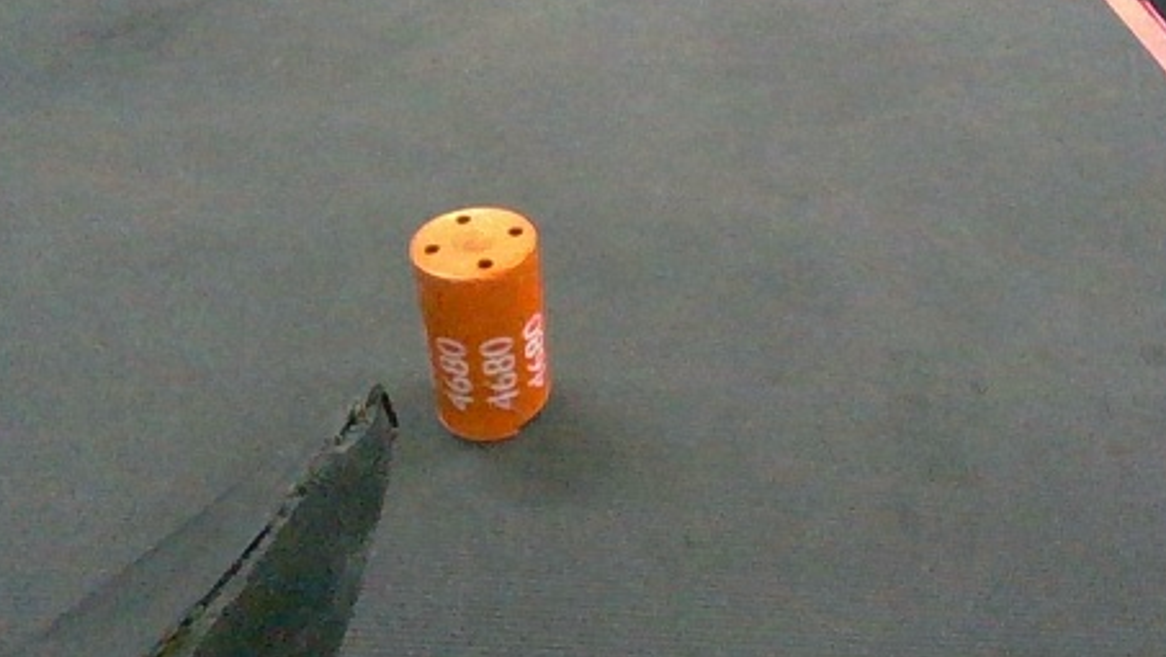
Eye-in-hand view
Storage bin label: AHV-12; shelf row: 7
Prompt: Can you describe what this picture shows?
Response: The picture shows an orange cylinder with white 4680 markings and four holes in its top, standing on a plain grey surface, with a dark pointed shape reaching in from the lower left and a bit of pink in the upper right corner.

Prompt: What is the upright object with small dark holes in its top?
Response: An orange cylinder

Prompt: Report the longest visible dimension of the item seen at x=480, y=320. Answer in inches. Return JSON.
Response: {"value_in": 3.5}

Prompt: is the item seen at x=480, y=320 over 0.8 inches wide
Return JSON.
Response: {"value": true}

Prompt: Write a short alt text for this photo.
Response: An orange cylinder marked 4680 stands on a dark grey surface near a pointed dark gripper tip.

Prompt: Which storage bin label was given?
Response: The storage bin label is AHV-12.

